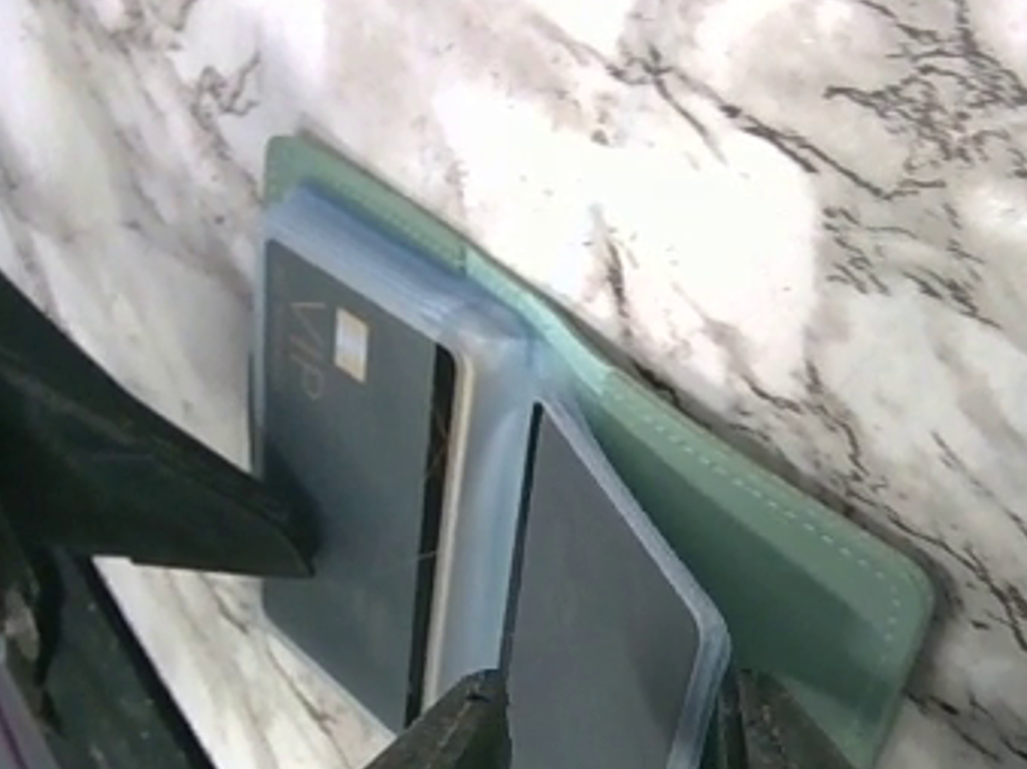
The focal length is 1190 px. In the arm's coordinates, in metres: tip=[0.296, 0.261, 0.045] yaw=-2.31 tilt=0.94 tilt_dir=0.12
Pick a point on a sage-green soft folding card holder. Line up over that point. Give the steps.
Sage-green soft folding card holder: at (825, 610)
Spot straight below the gripper: (680, 674)
Gap right in the image: about 0.009 m
Gap up in the image: about 0.007 m
Image right, in the arm's axes = (cos(yaw), sin(yaw)) = (cos(-2.31), sin(-2.31)) = (-0.674, -0.739)
Image up, in the arm's axes = (-sin(yaw), cos(yaw)) = (0.739, -0.674)
Move = gap right * image right + gap up * image up = 0.009 * (-0.674, -0.739) + 0.007 * (0.739, -0.674) = (-0.001, -0.011) m
Goal = tip + move = (0.296, 0.261) + (-0.001, -0.011) = (0.295, 0.250) m
Distance to move = sqrt((-0.001)^2 + (-0.011)^2) = 0.011 m
Lined up already (within 0.02 m)? 0.011 < 0.02, so yes
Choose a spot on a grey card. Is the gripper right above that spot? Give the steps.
Grey card: at (616, 643)
Spot straight below the gripper: (680, 674)
Gap right in the image: about -0.017 m
Gap up in the image: about -0.002 m
Image right, in the arm's axes = (cos(yaw), sin(yaw)) = (cos(-2.31), sin(-2.31)) = (-0.674, -0.739)
Image up, in the arm's axes = (-sin(yaw), cos(yaw)) = (0.739, -0.674)
Move = gap right * image right + gap up * image up = -0.017 * (-0.674, -0.739) + (-0.002) * (0.739, -0.674) = (0.010, 0.014) m
Goal = tip + move = (0.296, 0.261) + (0.010, 0.014) = (0.306, 0.275) m
Distance to move = sqrt(0.010^2 + 0.014^2) = 0.017 m
Lined up (within 0.02 m)? 0.017 < 0.02, so yes
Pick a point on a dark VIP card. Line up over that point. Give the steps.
Dark VIP card: at (362, 392)
Spot straight below the gripper: (680, 674)
Gap right in the image: about -0.080 m
Gap up in the image: about 0.027 m
Image right, in the arm's axes = (cos(yaw), sin(yaw)) = (cos(-2.31), sin(-2.31)) = (-0.674, -0.739)
Image up, in the arm's axes = (-sin(yaw), cos(yaw)) = (0.739, -0.674)
Move = gap right * image right + gap up * image up = -0.080 * (-0.674, -0.739) + 0.027 * (0.739, -0.674) = (0.074, 0.041) m
Goal = tip + move = (0.296, 0.261) + (0.074, 0.041) = (0.370, 0.302) m
Distance to move = sqrt(0.074^2 + 0.041^2) = 0.085 m
Lined up already (within 0.02 m)? 0.085 >= 0.02, so no
